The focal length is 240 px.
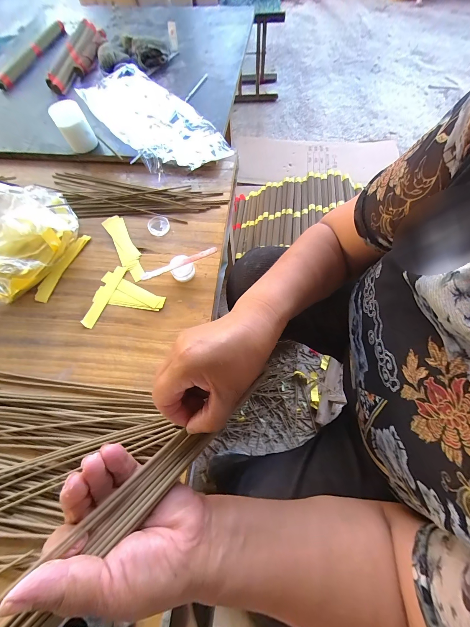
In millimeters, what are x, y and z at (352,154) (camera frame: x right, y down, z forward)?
(521, -706, 1044)

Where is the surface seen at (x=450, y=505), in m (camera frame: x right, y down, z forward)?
(0.133, 0.119, 0.146)

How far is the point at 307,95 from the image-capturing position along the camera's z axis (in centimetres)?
124.8

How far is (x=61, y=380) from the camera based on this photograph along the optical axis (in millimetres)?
328

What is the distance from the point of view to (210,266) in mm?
389

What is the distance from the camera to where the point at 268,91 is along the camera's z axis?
1.254 m

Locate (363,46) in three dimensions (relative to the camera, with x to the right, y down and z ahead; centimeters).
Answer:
(75.7, -157.3, 138.8)

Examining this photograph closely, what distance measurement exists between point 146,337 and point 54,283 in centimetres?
18.7

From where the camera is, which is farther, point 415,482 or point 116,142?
point 116,142

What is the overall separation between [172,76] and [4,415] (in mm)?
792

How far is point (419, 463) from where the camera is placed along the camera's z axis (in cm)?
16.9

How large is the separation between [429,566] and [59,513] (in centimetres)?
35.1

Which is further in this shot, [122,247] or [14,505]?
[122,247]

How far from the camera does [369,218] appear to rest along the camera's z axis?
0.231 m

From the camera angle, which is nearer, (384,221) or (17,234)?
(384,221)

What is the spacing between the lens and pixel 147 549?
151mm

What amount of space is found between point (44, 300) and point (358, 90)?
5.671 ft

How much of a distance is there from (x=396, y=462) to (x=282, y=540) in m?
0.110

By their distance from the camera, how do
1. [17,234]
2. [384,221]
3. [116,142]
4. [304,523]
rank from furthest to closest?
[116,142] > [17,234] > [384,221] > [304,523]

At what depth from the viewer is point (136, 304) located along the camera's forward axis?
0.369 meters

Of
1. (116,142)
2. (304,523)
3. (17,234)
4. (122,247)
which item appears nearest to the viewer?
(304,523)

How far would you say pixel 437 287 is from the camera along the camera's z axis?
151 millimetres

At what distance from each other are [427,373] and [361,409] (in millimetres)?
87
